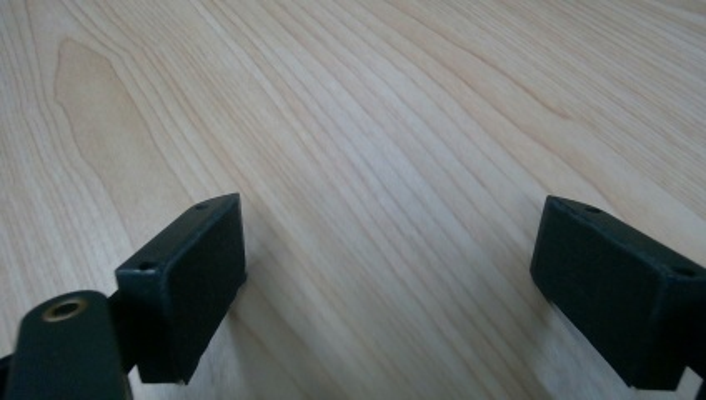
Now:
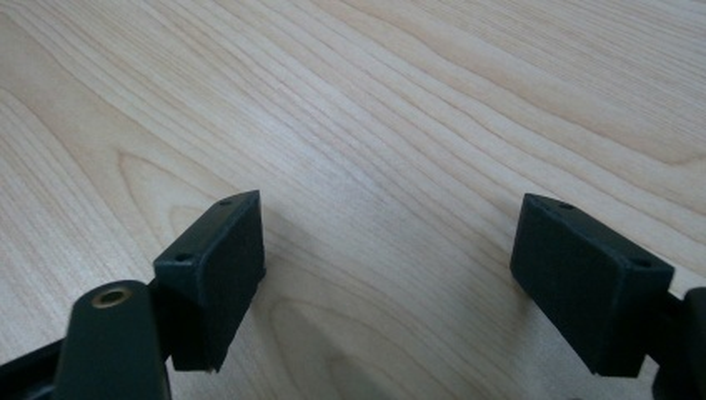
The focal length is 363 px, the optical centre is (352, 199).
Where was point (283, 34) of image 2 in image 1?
[421, 148]
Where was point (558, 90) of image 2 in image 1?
out of view
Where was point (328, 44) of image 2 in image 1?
[478, 175]
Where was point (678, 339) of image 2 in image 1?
on the gripper
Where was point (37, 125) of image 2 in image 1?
[116, 226]
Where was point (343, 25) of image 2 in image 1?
[498, 150]
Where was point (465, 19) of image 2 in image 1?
[664, 169]
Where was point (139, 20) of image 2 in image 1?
[248, 94]
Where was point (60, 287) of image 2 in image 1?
out of view
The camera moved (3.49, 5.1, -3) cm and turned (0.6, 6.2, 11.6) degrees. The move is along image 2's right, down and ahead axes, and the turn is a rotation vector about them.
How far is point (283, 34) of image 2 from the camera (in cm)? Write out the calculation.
In image 1: (421, 148)
Lens distortion: small
Corrected for the turn = (421, 148) rotated by (-0.6, -6.2, -11.6) degrees = (370, 144)
Shift in y = 144 − 34 = 110 px
Pixels from centre = 144 − 199 = -55 px
Depth = (focal length × move down − pixels from centre × move ahead) / shift = (363 × 5.1 − (-55) × (-3)) / 110 = (1851.3 − 165) / 110 = 1686.3 / 110 = 15.3 cm
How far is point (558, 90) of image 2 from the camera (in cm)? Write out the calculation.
In image 1: out of view, so can't triangulate
Depth ≈ 13.6 cm
